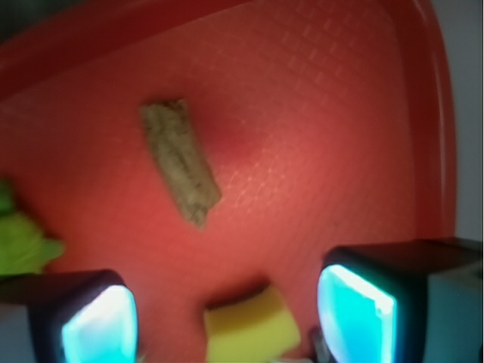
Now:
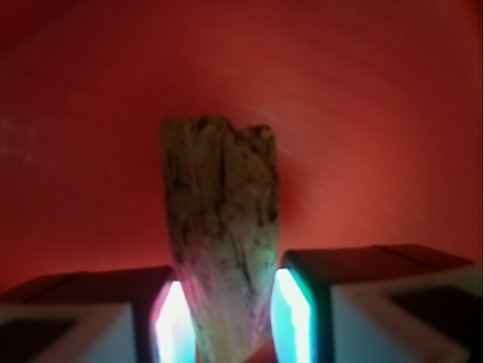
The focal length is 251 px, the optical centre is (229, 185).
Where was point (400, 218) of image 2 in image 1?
[340, 220]
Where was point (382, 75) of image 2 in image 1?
[340, 124]
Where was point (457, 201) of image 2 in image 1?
[384, 217]
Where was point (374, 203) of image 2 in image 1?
[323, 206]
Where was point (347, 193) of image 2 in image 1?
[306, 197]
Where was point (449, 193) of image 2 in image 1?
[378, 210]
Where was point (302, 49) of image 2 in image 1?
[291, 100]
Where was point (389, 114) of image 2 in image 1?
[341, 150]
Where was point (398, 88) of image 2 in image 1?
[350, 134]
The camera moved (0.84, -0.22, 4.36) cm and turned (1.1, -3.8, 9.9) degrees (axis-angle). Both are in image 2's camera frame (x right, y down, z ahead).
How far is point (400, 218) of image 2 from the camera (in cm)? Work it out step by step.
Match in image 1: (340, 220)
Lens distortion: too large to triangulate
Estimated depth ~ 10.0 cm
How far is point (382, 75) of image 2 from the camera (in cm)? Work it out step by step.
Match in image 1: (340, 124)
Lens distortion: too large to triangulate
Estimated depth ~ 7.9 cm
